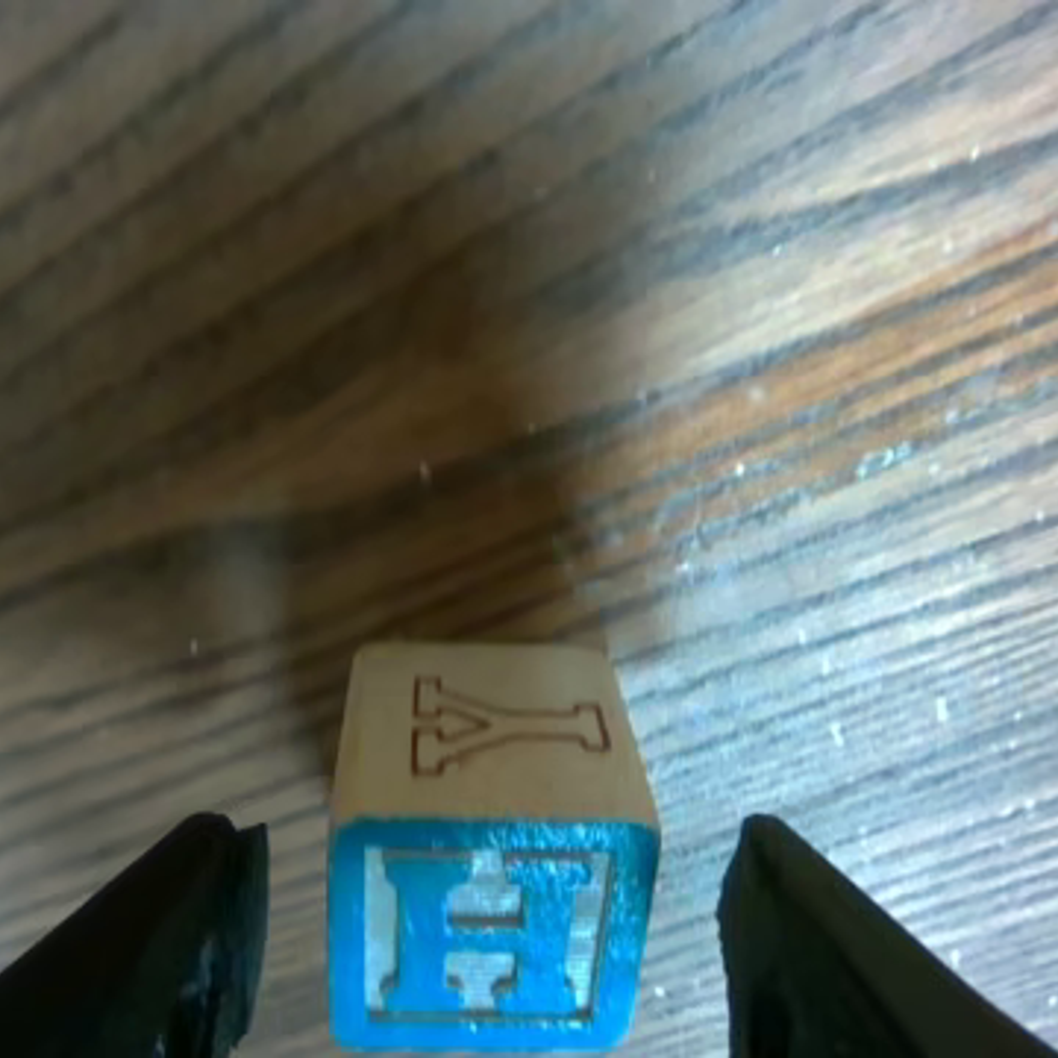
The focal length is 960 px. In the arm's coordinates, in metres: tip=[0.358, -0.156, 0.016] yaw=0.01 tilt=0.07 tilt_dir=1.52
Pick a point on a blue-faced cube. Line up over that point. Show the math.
Blue-faced cube: pixel (495, 847)
Where the gripper would land: (451, 869)
Offset right in the image ≈ 0.004 m
Offset up in the image ≈ 0.008 m
Image right, in the arm's axes = (cos(yaw), sin(yaw)) = (cos(0.01), sin(0.01)) = (1.000, 0.010)
Image up, in the arm's axes = (-sin(yaw), cos(yaw)) = (-0.010, 1.000)
Move = offset right × image right + offset up × image up = 0.004 × (1.000, 0.010) + 0.008 × (-0.010, 1.000) = (0.004, 0.008) m
Goal = tip + move = (0.358, -0.156) + (0.004, 0.008) = (0.362, -0.148) m
Distance to move = √(0.004² + 0.008²) = 0.009 m
Lined up before the move (within 0.02 m)? 0.009 < 0.02, so yes
